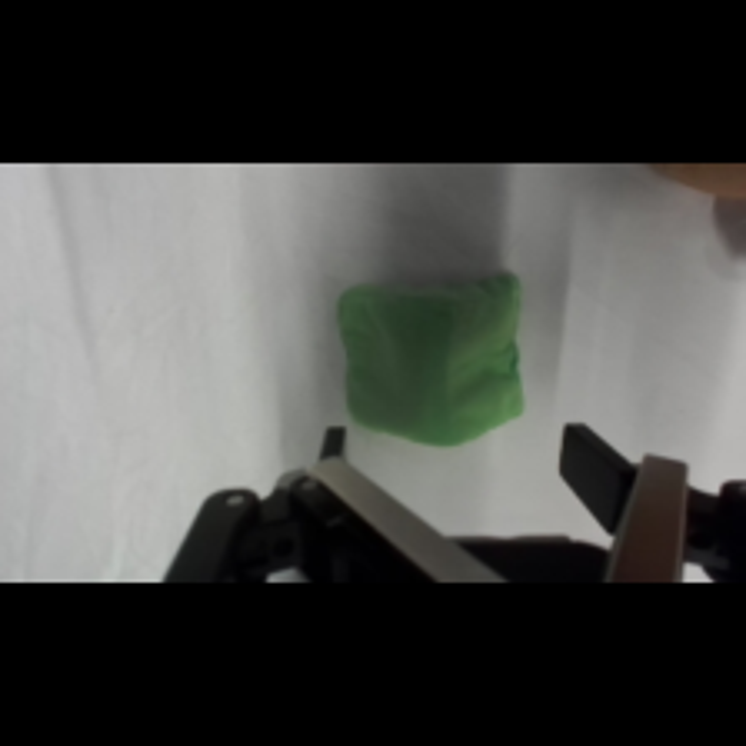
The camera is 220 millimetres above the table.
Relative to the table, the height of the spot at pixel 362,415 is 16 millimetres.
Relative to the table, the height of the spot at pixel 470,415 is 26 millimetres.
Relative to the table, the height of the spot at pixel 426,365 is 32 millimetres.
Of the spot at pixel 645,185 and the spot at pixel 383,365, the spot at pixel 383,365 is higher.
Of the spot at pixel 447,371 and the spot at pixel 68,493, the spot at pixel 68,493 is lower.
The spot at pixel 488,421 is 20 millimetres above the table.
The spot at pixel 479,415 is 23 millimetres above the table.
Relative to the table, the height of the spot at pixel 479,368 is 20 millimetres.
